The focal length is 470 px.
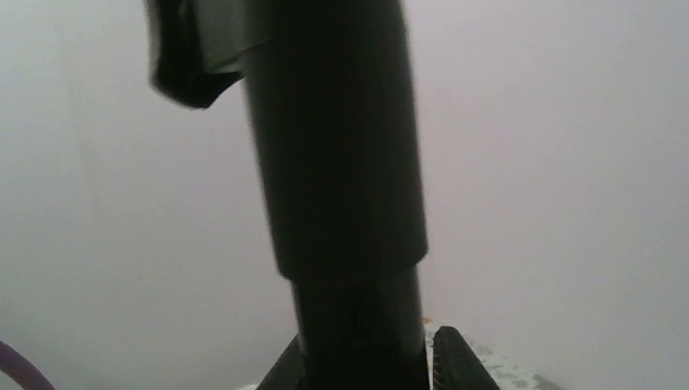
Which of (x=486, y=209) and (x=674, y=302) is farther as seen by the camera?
(x=486, y=209)

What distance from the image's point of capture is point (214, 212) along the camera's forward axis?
0.712 metres

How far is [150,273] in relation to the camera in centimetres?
68.0

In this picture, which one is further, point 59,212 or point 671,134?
point 59,212

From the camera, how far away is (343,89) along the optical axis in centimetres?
6.1

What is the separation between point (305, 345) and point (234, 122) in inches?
26.21

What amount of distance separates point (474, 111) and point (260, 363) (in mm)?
526

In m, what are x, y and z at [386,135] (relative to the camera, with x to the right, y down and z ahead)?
(0.006, -0.008, 0.065)

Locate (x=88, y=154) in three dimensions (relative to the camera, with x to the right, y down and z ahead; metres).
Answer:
(-0.328, -0.053, 0.622)

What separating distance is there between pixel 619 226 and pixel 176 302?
23.50 inches

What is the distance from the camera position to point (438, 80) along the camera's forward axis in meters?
0.671

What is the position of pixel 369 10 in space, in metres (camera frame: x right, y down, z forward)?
(0.003, -0.024, 0.061)

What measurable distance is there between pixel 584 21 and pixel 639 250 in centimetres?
24.4

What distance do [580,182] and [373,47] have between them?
518mm

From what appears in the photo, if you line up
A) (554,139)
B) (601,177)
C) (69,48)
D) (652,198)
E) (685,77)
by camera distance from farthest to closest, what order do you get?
(69,48)
(554,139)
(601,177)
(652,198)
(685,77)

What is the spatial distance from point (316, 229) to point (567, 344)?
0.618 meters

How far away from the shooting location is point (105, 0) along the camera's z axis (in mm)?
606

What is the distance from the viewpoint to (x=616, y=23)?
43.4cm

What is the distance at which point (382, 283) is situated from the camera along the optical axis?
0.069m

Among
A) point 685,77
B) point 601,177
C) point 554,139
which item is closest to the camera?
point 685,77

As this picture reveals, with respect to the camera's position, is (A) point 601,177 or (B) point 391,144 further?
(A) point 601,177

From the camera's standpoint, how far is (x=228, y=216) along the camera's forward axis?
723 mm

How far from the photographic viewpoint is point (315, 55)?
0.196ft
